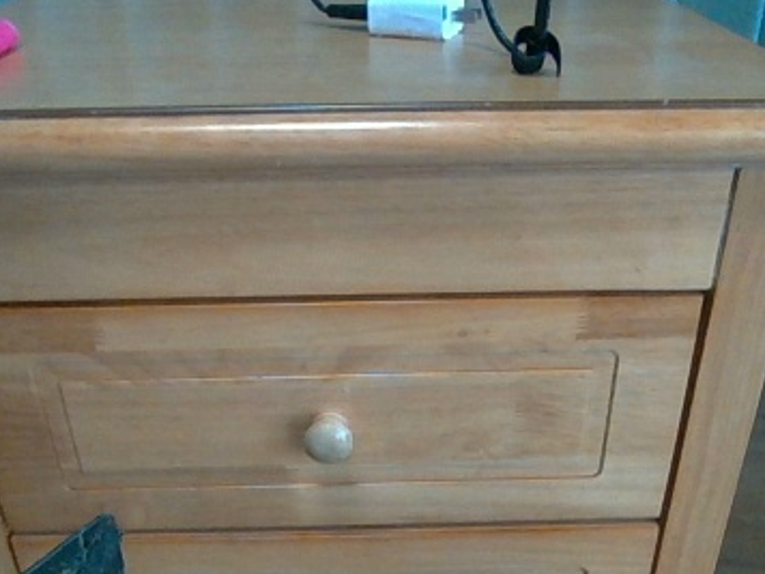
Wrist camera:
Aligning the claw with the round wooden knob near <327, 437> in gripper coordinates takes 3.9 centimeters left and 18.7 centimeters down.
